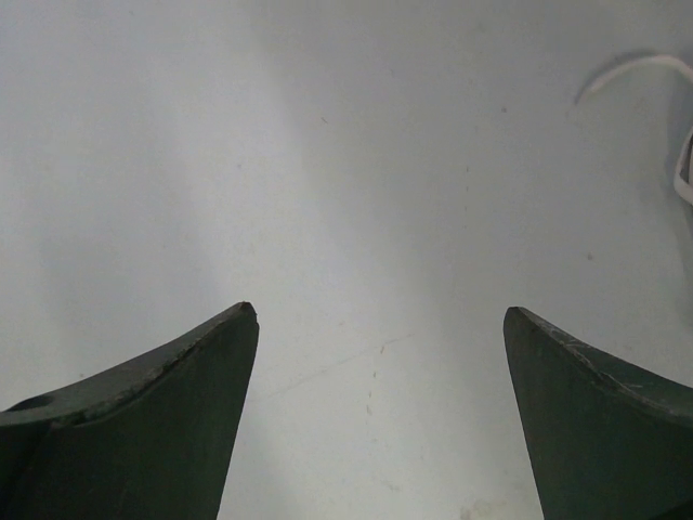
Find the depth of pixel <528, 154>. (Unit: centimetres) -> Approximately 36.3 centimetres.
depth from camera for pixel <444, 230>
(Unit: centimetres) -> 36.3 centimetres or so.
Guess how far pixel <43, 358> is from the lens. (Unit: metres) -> Close to 0.375 metres.
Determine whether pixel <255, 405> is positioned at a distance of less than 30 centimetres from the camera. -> nope
